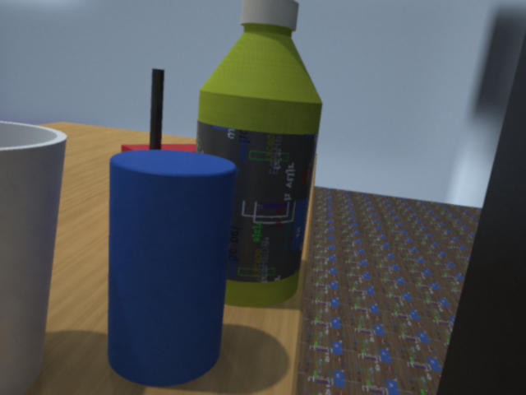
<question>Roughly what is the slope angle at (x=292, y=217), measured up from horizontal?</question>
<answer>About 90 deg</answer>
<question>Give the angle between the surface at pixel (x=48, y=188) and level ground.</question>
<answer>About 83 deg</answer>
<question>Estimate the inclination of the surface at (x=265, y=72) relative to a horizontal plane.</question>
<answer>About 56 deg</answer>
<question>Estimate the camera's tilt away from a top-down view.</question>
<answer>About 75 deg</answer>
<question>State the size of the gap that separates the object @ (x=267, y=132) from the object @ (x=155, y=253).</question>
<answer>About 0.025 m</answer>
